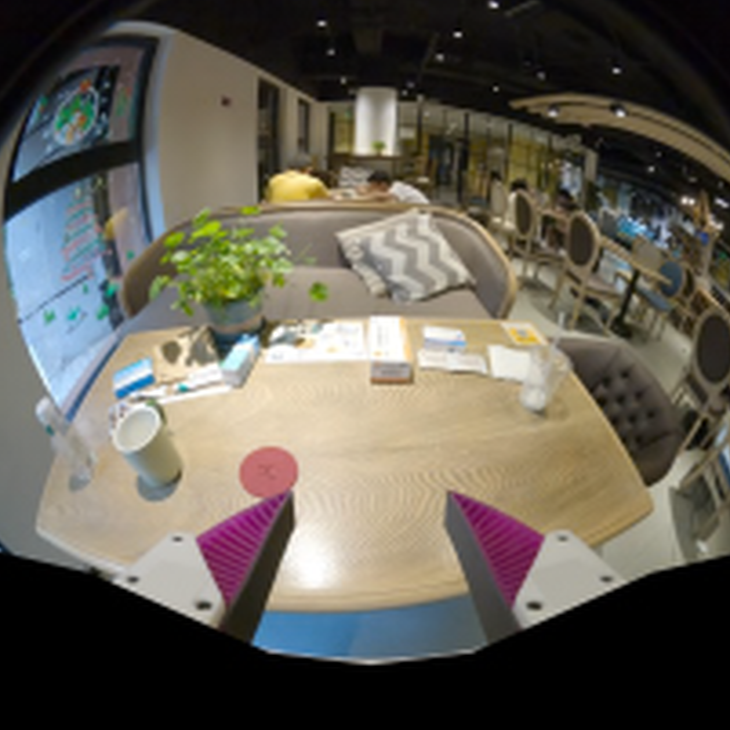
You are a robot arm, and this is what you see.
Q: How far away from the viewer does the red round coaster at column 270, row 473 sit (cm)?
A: 42.6 cm
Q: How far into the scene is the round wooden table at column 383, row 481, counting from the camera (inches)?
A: 16.7 in
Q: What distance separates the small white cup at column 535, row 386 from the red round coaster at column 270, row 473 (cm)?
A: 47.5 cm
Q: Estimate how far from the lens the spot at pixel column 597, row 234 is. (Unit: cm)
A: 169.4 cm
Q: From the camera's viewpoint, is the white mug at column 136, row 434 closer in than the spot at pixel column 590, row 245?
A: Yep
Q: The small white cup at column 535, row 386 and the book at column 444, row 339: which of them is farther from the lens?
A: The book
